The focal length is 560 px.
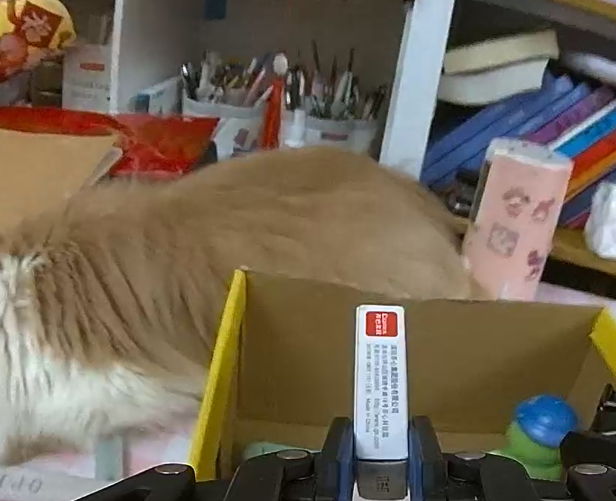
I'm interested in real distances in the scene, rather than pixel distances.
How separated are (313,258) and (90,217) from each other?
0.173 m

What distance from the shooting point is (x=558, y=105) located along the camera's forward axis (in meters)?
0.615

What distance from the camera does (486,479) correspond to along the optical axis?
8.4 centimetres

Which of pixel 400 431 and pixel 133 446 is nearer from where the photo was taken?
pixel 400 431

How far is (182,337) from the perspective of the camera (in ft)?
1.217

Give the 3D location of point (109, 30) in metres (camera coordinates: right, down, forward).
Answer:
(-0.301, -0.325, 0.742)

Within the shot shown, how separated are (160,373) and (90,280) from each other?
0.254ft

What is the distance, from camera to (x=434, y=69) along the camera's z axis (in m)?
0.556

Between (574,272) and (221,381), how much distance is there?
0.580 m

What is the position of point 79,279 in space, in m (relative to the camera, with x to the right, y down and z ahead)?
(-0.155, 0.017, 0.352)

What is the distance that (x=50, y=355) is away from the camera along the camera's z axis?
326 millimetres

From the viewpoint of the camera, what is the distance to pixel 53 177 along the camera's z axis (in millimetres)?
570

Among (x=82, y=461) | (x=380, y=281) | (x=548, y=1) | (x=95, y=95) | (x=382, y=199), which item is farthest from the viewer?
(x=95, y=95)

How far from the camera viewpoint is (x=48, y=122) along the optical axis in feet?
2.252

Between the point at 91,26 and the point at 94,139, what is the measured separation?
253 millimetres

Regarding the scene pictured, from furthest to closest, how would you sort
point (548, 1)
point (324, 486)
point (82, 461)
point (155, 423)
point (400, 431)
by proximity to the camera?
point (548, 1), point (155, 423), point (82, 461), point (400, 431), point (324, 486)

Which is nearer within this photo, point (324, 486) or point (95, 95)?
point (324, 486)

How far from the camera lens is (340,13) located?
835 mm

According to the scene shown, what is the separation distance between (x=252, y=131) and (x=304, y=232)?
34.8 centimetres

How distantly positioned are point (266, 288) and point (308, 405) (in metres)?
0.094

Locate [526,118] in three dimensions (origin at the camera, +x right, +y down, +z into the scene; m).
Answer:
(0.263, -0.166, 0.632)

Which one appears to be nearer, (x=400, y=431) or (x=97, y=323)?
(x=400, y=431)

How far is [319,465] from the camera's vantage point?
3.96 inches
